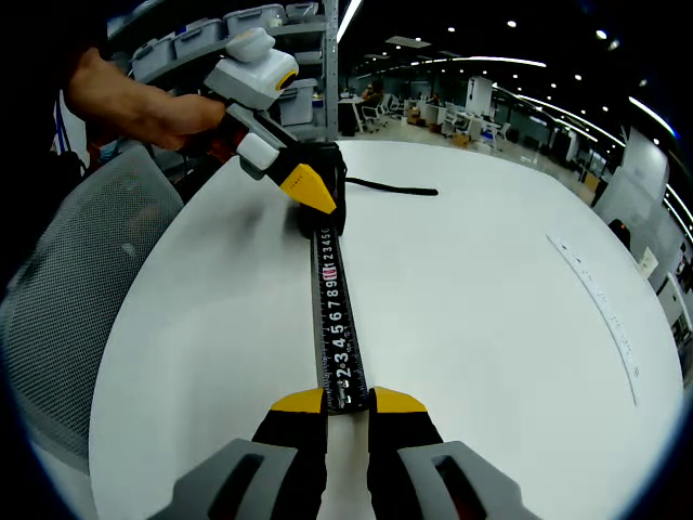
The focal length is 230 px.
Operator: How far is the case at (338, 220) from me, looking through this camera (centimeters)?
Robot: 22 cm.
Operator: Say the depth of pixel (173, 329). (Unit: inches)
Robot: 6 in from the camera.
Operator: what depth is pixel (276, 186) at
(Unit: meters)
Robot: I'd estimate 0.33 m.
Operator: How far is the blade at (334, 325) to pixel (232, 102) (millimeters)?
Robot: 205 mm or so.
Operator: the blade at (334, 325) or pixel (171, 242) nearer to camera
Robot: That would be the blade at (334, 325).
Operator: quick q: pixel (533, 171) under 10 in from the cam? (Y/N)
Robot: N
